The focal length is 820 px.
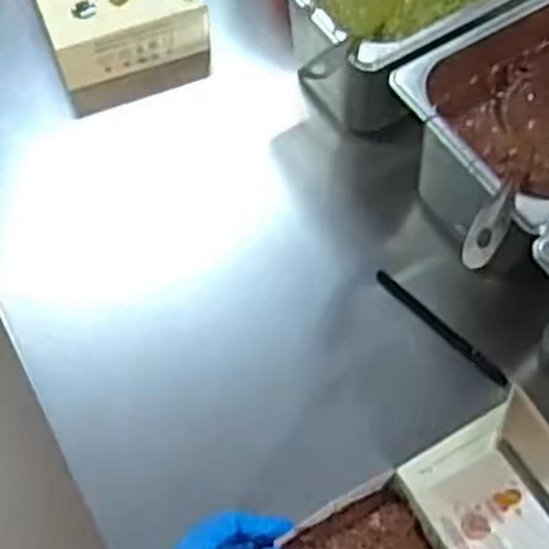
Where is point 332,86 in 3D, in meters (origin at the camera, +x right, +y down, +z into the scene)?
(0.055, -0.178, 0.765)

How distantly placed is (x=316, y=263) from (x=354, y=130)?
0.135m

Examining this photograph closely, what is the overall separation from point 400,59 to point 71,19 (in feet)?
1.100

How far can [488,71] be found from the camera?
69.1 centimetres

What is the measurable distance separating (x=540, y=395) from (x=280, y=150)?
1.109ft

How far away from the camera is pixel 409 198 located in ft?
2.601

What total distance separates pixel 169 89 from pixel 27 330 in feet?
0.997

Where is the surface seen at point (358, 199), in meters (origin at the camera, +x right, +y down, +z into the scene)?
(0.082, -0.074, 0.800)

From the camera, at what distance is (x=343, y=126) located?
31.22 inches

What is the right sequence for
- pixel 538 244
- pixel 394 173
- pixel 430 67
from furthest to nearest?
pixel 394 173, pixel 430 67, pixel 538 244

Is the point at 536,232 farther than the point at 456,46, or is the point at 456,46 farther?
the point at 456,46

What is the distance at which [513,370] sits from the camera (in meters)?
0.744

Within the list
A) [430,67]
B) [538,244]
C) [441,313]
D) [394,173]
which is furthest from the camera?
[394,173]

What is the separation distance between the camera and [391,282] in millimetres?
713

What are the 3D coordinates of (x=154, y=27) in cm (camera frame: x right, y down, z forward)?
(-11.9, -24.6, 79.5)

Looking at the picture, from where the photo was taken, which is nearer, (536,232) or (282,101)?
(536,232)

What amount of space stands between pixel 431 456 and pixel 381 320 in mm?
143

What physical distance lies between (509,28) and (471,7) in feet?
0.139

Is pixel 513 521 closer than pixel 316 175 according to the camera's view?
Yes

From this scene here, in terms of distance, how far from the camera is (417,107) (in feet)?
2.066

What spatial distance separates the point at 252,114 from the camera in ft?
2.770

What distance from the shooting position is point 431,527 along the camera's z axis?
1.914 ft

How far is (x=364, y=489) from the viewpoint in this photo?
24.11 inches
